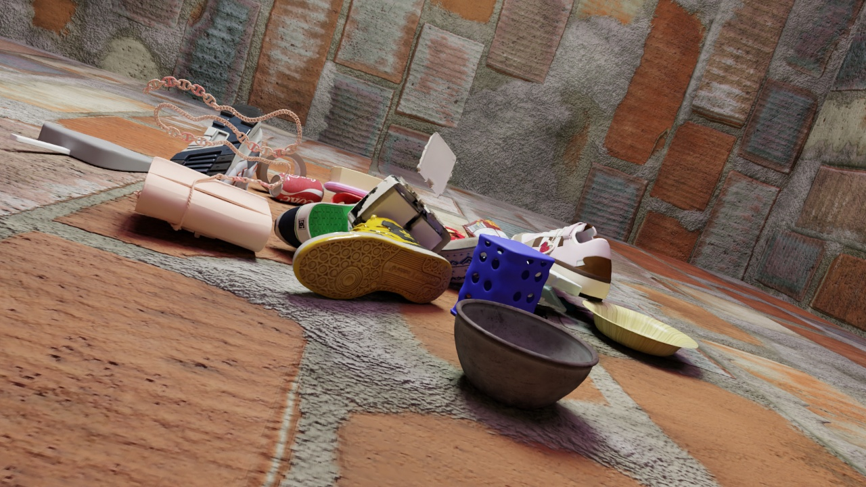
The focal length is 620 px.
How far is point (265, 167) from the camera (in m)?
1.21
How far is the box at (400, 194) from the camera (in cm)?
91.0
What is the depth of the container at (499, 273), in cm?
81.1
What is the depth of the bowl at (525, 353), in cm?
60.9
